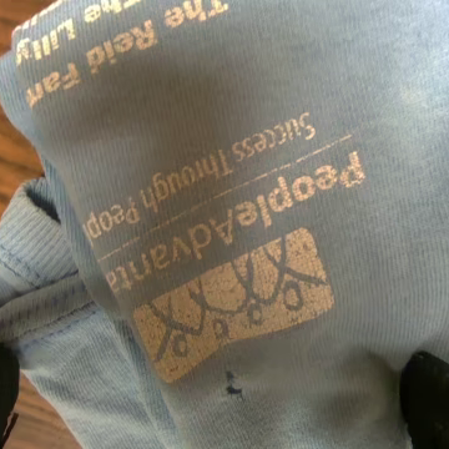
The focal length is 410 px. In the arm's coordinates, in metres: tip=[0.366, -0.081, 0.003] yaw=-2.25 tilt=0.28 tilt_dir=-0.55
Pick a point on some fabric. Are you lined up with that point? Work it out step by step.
Fabric: at (314, 210)
Going straight down, the gripper lands at: (208, 369)
Offset right in the picture ≈ 0.021 m
Offset up in the picture ≈ 0.039 m
Picture right, in the arm's axes = (cos(yaw), sin(yaw)) = (cos(-2.25), sin(-2.25)) = (-0.628, -0.778)
Picture up, in the arm's axes = (-sin(yaw), cos(yaw)) = (0.778, -0.628)
Move = offset right × picture right + offset up × picture up = 0.021 × (-0.628, -0.778) + 0.039 × (0.778, -0.628) = (0.017, -0.041) m
Goal = tip + move = (0.366, -0.081) + (0.017, -0.041) = (0.383, -0.122) m
Distance to move = √(0.017² + (-0.041)²) = 0.044 m
Lined up (within 0.02 m)? 0.044 ≥ 0.02, so no
